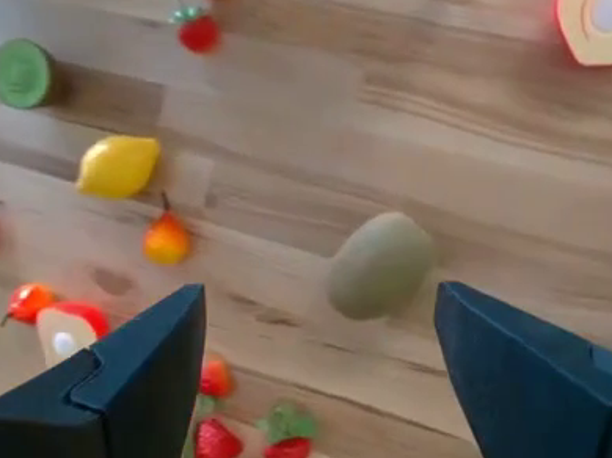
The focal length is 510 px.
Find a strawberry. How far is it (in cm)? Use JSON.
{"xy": [217, 443], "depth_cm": 34.3}
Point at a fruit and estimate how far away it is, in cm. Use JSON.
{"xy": [120, 159], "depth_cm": 34.3}
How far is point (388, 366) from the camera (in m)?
0.336
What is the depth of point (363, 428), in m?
0.342
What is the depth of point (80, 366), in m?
0.067
